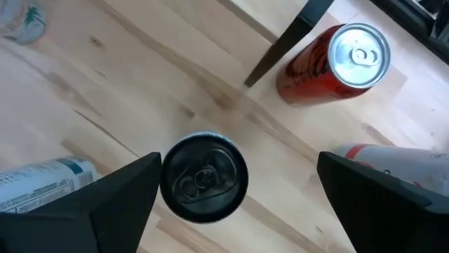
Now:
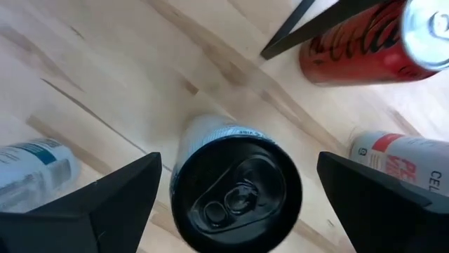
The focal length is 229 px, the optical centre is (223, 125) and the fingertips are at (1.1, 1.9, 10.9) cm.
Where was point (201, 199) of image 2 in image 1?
[179, 179]
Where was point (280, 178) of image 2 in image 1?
[233, 165]
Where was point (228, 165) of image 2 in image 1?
[196, 155]
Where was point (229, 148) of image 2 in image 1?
[196, 144]
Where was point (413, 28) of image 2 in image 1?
[339, 59]
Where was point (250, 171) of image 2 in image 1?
[211, 159]
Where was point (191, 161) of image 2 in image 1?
[170, 153]
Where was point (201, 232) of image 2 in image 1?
[181, 203]
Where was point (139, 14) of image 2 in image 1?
[148, 57]
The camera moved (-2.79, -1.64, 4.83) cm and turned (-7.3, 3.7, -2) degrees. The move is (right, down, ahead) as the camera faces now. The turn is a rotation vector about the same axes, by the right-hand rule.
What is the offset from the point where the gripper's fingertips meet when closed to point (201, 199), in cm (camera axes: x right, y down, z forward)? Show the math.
In image 1: (179, 179)
Lens distortion: small
Corrected for the turn = (179, 179) rotated by (7.3, -3.7, 2) degrees = (163, 148)
Parallax in y = 148 − 199 = -51 px
Pixels from centre = 148 − 125 = 23 px
Depth = (focal length × move down − pixels from centre × move ahead) / parallax = (229 × (-1.64) − 23 × 4.83) / (-51) = (-375.56 − 111.09) / (-51) = -486.65 / (-51) = 9.5 cm
Right of the camera = (x − centre x) × depth / focal length = (201 − 223) × 9.5 / 229 = -0.9 cm
Down from the camera = (y − centre y) × depth / focal length = (199 − 125) × 9.5 / 229 = 3.1 cm
From the fingertips = (right, down, depth) − fingertips = (-0.9, 3.1, 9.5) − (1.1, 1.9, 10.9) = (-2.0, 1.2, -1.4) cm
Is that point where the fingertips would close? yes
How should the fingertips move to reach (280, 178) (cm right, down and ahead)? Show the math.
In image 1: (233, 165)
Lens distortion: small
Corrected for the turn = (233, 165) rotated by (7.3, -3.7, 2) degrees = (217, 135)
Parallax in x = 217 − 280 = -63 px
Pixels from centre = 217 − 223 = -6 px
Depth = (focal length × move right − pixels from centre × move ahead) / parallax = (229 × (-2.79) − (-6) × 4.83) / (-63) = (-638.91 − (-28.98)) / (-63) = -609.93 / (-63) = 9.7 cm
Right of the camera = (x − centre x) × depth / focal length = (280 − 223) × 9.7 / 229 = 2.4 cm
Down from the camera = (y − centre y) × depth / focal length = (178 − 125) × 9.7 / 229 = 2.2 cm
From the fingertips = (right, down, depth) − fingertips = (2.4, 2.2, 9.7) − (1.1, 1.9, 10.9) = (1.3, 0.3, -1.2) cm
Is that point where the fingertips would close? yes
